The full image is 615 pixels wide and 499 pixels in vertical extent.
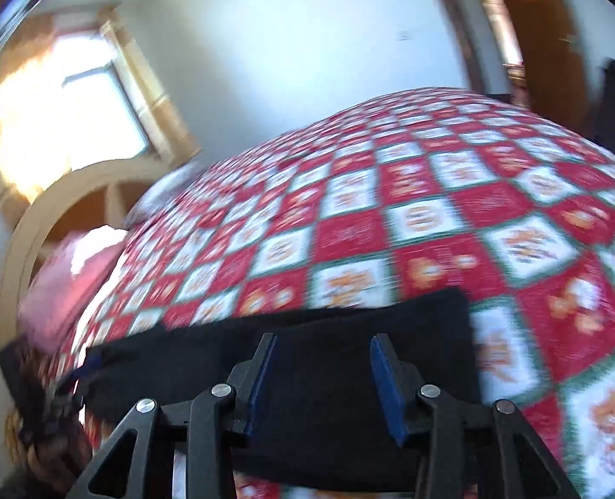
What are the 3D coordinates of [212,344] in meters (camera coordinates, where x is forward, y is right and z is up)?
(0.253, -0.102, -0.098)

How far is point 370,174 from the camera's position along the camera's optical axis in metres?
0.452

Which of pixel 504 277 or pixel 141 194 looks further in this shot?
pixel 141 194

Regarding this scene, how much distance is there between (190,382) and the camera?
0.226 meters

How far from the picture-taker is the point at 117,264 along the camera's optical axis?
815 mm

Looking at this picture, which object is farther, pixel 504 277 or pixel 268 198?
pixel 268 198

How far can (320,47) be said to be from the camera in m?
1.722

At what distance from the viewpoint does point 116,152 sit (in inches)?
59.15

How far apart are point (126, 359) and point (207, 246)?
0.285 m

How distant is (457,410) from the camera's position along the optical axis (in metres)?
0.057

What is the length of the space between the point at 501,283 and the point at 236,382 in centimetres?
21.3

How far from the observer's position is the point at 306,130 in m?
1.223

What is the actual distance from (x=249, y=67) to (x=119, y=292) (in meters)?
2.151

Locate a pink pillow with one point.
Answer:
(76, 276)

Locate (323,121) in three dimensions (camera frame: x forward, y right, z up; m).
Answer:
(1.265, 0.076, 0.676)

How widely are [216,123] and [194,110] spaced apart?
10.92 inches

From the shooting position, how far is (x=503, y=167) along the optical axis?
31.3 centimetres

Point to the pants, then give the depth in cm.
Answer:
(363,318), 19.5 cm

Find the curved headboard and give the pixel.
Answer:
[63,198]

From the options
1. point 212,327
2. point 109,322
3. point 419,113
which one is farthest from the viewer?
point 419,113
